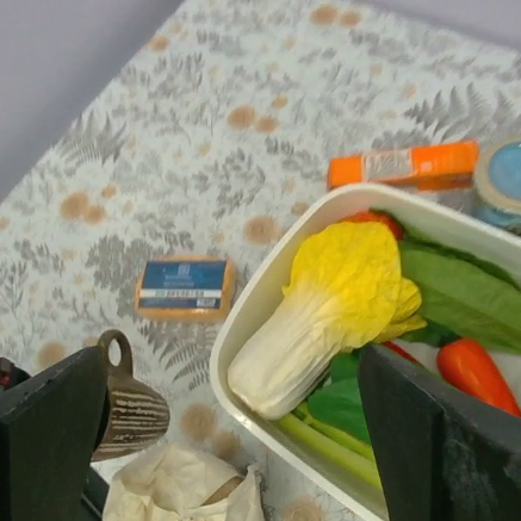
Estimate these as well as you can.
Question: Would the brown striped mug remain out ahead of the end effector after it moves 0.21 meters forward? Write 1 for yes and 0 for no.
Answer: 0

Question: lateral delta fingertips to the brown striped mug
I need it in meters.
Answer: 0.068 meters to the left

